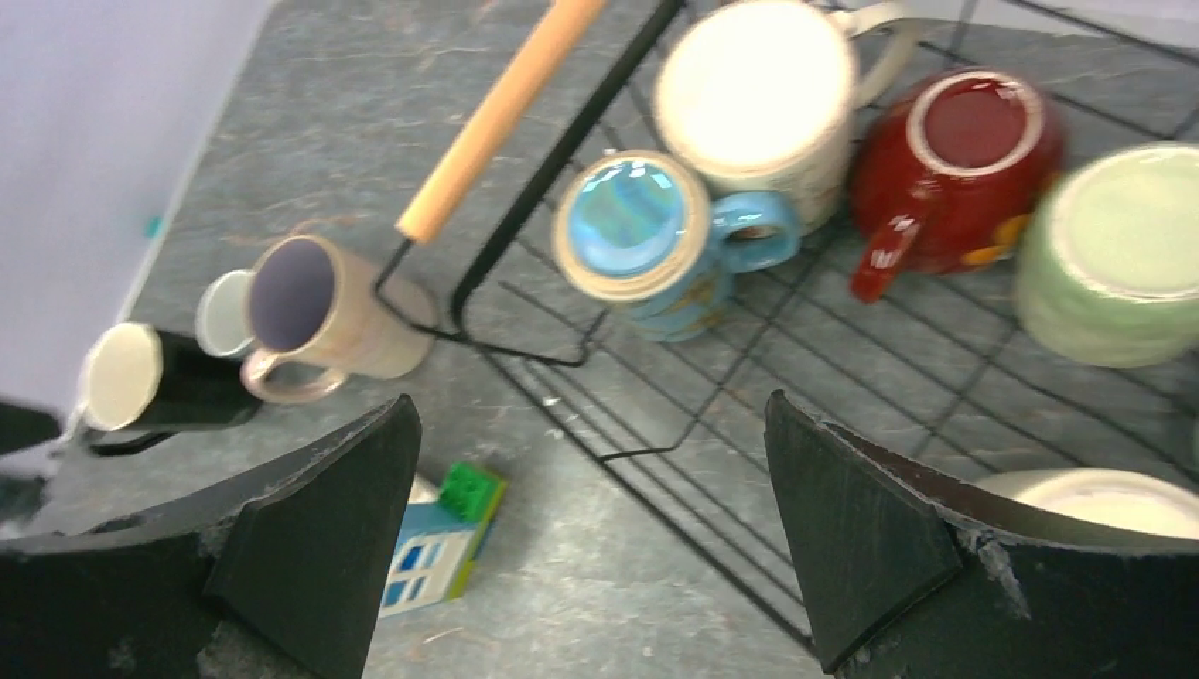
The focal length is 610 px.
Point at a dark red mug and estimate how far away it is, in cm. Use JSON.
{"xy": [963, 147], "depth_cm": 29.8}
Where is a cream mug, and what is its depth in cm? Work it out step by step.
Position in the image: (759, 92)
Opposite edges: (683, 37), (851, 121)
Apparent span = √((851 − 683)² + (121 − 37)²) = 188 px
Physical span ≈ 10.0 cm
Depth = focal length × physical span ÷ apparent span = 610 × 10.0 ÷ 188 = 32.4 cm
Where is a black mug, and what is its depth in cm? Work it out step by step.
Position in the image: (160, 389)
Opposite edges: (144, 324), (174, 433)
Apparent span = √((174 − 144)² + (433 − 324)²) = 113 px
Physical span ≈ 9.1 cm
Depth = focal length × physical span ÷ apparent span = 610 × 9.1 ÷ 113 = 49.1 cm
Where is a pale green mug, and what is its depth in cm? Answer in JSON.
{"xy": [1109, 248], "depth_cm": 26.1}
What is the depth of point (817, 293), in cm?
39.8
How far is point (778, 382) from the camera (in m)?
0.399
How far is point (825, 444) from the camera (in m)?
0.111
